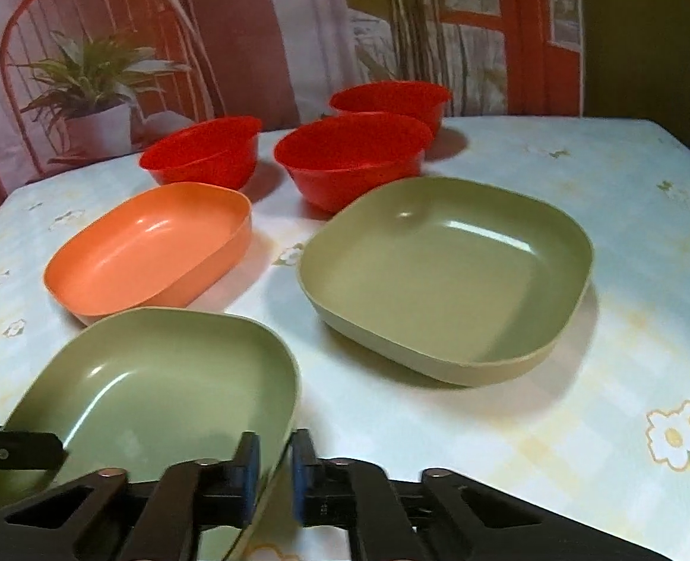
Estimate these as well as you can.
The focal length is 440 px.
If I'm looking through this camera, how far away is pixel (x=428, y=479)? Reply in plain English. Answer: Somewhere near 8.3 cm.
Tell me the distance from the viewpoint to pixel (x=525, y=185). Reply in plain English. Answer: Close to 34.3 cm.
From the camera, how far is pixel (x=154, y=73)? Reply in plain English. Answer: Maybe 57.1 cm.
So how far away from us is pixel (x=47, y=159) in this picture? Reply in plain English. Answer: It's roughly 68.6 cm from the lens.
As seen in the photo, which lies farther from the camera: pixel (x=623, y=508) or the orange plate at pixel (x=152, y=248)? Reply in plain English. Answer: The orange plate at pixel (x=152, y=248) is further.
